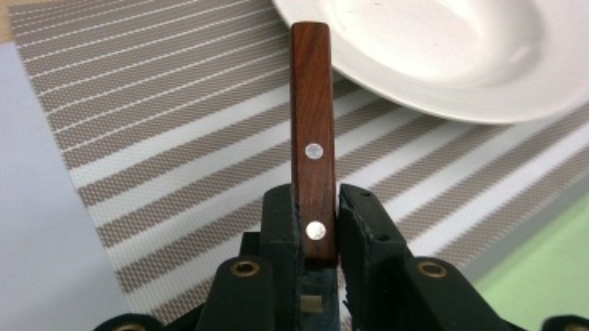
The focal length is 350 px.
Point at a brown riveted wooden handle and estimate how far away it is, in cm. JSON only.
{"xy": [312, 178], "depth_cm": 9.7}
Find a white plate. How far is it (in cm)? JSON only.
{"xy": [495, 61], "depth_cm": 22.1}
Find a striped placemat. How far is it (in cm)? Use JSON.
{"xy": [160, 74], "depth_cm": 19.7}
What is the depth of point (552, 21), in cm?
21.9
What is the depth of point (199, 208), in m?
0.166
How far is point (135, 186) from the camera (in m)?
0.166
